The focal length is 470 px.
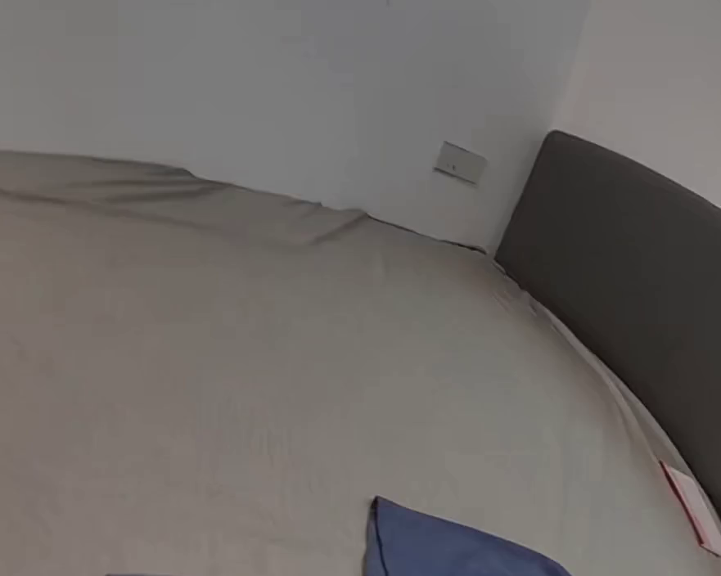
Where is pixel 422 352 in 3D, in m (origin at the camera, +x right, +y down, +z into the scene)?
(0.094, 0.092, 0.701)

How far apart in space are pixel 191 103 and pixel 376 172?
1.849 ft

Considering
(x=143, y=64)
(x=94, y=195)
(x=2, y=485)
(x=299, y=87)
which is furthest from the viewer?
(x=299, y=87)

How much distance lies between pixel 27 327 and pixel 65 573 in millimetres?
302

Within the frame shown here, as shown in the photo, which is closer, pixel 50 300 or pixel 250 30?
pixel 50 300

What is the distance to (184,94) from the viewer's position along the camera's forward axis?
1.13m

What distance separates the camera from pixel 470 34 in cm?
131.0

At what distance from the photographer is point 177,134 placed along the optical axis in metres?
1.17

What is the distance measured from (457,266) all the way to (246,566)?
3.335 ft

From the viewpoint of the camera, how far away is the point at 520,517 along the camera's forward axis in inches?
18.27

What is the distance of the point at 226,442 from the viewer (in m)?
0.39

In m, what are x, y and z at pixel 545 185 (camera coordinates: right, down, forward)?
(0.604, -0.343, 1.459)

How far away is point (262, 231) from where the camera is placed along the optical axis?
904 millimetres

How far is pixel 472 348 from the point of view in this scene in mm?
791

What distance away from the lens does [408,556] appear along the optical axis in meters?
0.35

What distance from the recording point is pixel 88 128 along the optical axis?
3.491ft

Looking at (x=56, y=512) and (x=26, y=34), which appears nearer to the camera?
(x=56, y=512)

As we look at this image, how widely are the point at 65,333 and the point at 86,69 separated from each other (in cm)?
92.4

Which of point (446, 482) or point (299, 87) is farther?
point (299, 87)

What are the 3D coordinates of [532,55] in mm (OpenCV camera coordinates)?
(601, -761, 1398)

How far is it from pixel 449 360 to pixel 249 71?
35.83 inches

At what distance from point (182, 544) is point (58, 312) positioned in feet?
1.07

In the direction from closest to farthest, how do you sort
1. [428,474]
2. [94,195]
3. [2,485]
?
1. [2,485]
2. [428,474]
3. [94,195]
